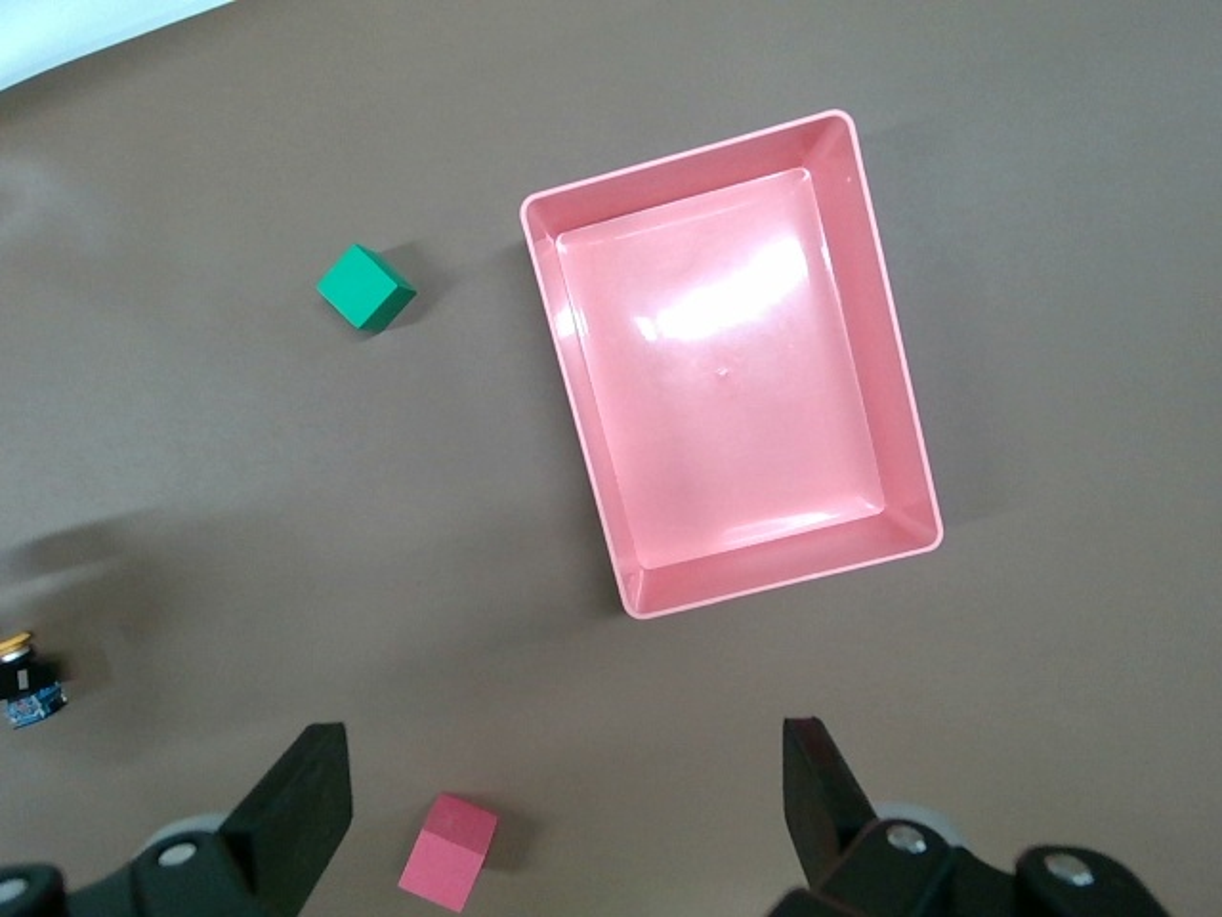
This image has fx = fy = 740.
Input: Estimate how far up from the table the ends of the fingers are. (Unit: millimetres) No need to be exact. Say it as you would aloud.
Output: Four hundred eighty-one millimetres.
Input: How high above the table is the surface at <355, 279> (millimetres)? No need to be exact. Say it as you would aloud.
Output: Fifty millimetres.
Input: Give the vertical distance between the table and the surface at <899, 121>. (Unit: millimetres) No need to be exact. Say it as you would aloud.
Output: Zero millimetres.
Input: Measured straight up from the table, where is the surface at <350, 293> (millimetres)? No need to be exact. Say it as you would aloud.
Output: Forty-nine millimetres.
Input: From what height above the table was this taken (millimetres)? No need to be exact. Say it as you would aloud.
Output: Six hundred thirty-six millimetres.
